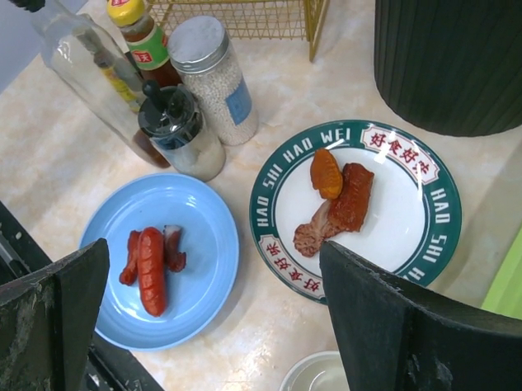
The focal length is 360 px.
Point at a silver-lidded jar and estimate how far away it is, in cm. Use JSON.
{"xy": [199, 45], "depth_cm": 32.0}
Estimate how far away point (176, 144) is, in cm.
35.9
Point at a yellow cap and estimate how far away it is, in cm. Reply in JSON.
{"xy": [129, 16], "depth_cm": 30.8}
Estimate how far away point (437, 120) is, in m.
0.359
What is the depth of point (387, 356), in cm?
9.0
